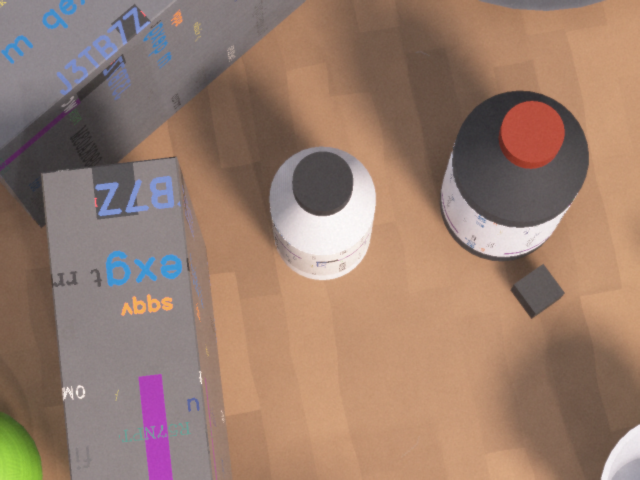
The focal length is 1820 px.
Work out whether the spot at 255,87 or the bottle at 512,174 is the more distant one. the spot at 255,87
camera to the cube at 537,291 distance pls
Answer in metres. around 0.987 metres
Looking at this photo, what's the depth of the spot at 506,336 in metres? around 1.003 metres
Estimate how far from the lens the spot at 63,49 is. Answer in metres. around 0.862 metres
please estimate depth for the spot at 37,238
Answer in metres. around 1.013 metres
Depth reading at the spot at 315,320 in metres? around 1.004 metres
